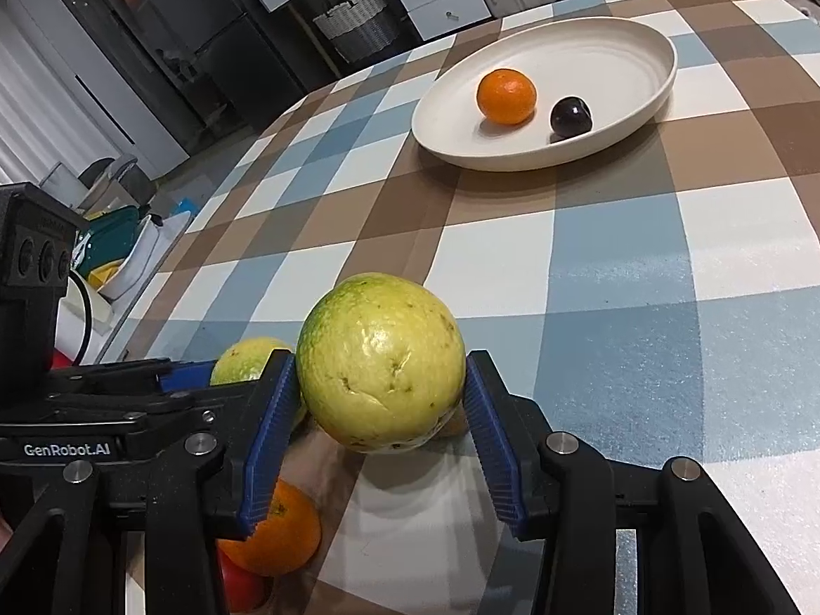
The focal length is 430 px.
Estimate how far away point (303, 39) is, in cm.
207.3
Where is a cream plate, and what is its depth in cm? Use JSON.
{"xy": [622, 66], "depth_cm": 25.0}
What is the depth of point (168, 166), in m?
3.079
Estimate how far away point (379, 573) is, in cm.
12.6
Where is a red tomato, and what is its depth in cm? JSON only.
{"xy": [247, 589], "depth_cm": 12.3}
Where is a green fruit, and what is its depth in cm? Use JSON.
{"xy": [380, 348], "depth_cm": 9.7}
